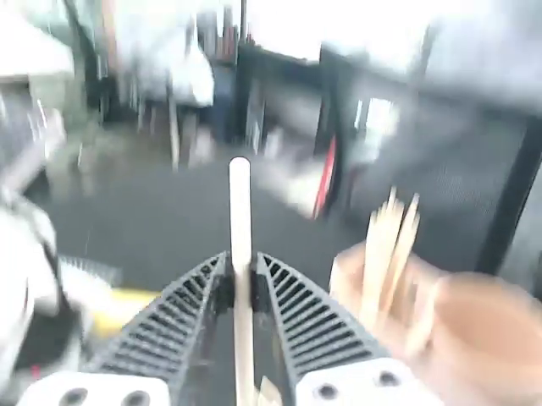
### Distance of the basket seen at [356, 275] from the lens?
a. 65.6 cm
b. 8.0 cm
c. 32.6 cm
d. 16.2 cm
c.

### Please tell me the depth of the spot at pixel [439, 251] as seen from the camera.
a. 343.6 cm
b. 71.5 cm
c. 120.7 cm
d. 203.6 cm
b.

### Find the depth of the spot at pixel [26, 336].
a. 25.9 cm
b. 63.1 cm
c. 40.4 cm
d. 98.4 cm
c.

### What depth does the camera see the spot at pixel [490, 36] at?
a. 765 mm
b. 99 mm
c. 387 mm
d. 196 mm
a.

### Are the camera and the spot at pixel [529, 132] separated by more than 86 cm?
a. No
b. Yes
a.

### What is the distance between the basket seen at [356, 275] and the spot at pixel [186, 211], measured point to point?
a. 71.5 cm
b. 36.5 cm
b.

